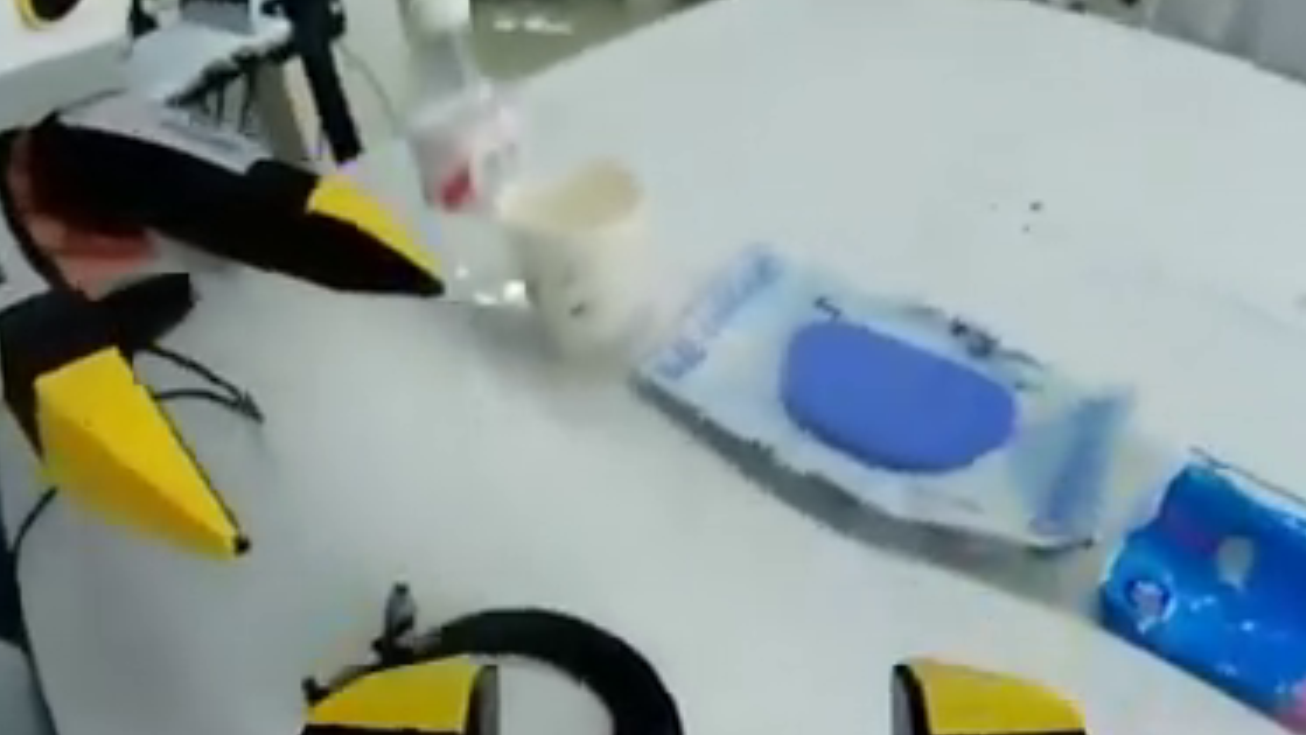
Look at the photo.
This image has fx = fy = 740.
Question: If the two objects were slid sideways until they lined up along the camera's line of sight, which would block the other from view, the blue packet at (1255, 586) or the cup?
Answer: The blue packet

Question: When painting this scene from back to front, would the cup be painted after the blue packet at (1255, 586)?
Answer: No

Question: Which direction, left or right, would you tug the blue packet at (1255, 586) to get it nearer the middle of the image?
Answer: Left

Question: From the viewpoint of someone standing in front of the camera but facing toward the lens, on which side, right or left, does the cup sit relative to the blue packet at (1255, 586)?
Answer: Right

